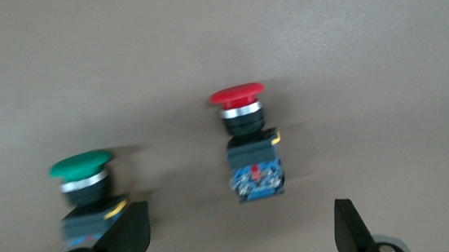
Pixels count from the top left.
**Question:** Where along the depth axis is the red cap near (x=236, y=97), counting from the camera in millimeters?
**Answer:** 219 mm

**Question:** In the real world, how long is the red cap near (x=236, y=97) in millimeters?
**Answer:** 36 mm

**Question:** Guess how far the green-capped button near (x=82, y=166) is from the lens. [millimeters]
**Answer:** 222 mm

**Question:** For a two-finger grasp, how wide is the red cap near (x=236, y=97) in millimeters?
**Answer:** 15 mm

